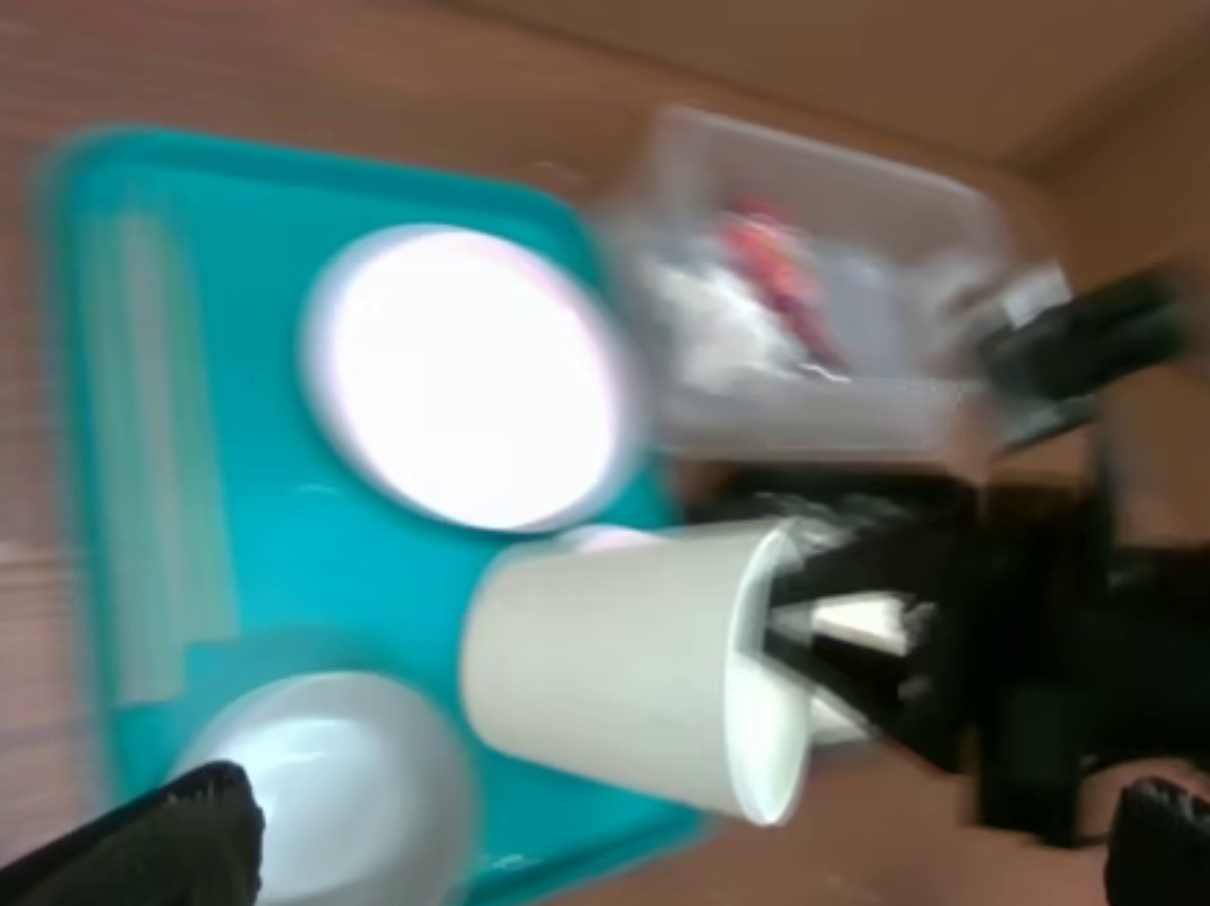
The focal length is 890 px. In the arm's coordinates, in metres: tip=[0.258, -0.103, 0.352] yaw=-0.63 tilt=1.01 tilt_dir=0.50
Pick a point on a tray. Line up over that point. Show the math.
Tray: pixel (110, 327)
Going straight down, the gripper lands at: (191, 861)
Gap right in the image: about -0.083 m
Gap up in the image: about 0.231 m
Image right, in the arm's axes = (cos(yaw), sin(yaw)) = (cos(-0.63), sin(-0.63)) = (0.808, -0.589)
Image up, in the arm's axes = (-sin(yaw), cos(yaw)) = (0.589, 0.808)
Move = gap right * image right + gap up * image up = -0.083 * (0.808, -0.589) + 0.231 * (0.589, 0.808) = (0.069, 0.236) m
Goal = tip + move = (0.258, -0.103) + (0.069, 0.236) = (0.327, 0.133) m
Length of the move = sqrt(0.069^2 + 0.236^2) = 0.246 m
Lined up before moving (within 0.02 m)? 0.246 >= 0.02, so no
